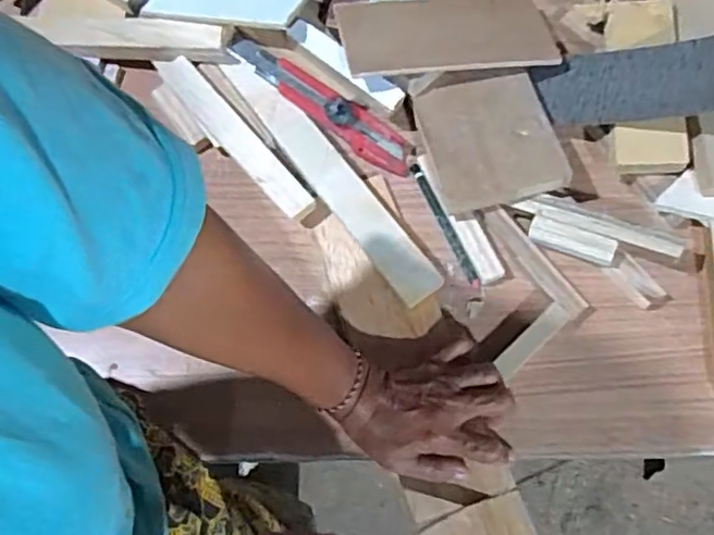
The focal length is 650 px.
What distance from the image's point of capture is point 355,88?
0.556m

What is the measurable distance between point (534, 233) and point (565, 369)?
0.106m

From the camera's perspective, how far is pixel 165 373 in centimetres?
50.0

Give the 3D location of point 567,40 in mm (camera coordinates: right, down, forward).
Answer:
(190, -205, 596)

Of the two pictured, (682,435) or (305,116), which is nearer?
(682,435)

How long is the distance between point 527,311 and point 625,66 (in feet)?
0.690

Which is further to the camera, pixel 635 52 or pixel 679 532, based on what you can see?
pixel 679 532

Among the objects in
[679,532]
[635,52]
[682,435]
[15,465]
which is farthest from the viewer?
[679,532]

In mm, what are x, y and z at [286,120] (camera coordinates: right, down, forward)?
(-59, -125, 551)

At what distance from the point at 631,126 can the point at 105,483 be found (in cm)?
44.8

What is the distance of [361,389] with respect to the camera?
1.485 feet

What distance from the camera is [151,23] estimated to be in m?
0.576

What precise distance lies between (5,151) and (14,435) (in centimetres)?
9.0

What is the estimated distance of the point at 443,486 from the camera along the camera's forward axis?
0.455 metres

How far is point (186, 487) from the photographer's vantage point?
453mm

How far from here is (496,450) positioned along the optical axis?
0.435 metres

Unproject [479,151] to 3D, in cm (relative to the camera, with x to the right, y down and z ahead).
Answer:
(9.5, -9.0, 51.1)

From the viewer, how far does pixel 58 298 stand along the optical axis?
24.1 centimetres

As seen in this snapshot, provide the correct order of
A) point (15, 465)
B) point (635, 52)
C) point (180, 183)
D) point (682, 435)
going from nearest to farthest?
point (15, 465) < point (180, 183) < point (682, 435) < point (635, 52)

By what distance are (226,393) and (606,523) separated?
911 mm

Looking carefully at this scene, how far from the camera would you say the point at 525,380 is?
1.604 feet

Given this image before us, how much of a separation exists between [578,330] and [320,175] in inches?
9.21

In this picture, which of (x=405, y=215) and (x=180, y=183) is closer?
(x=180, y=183)
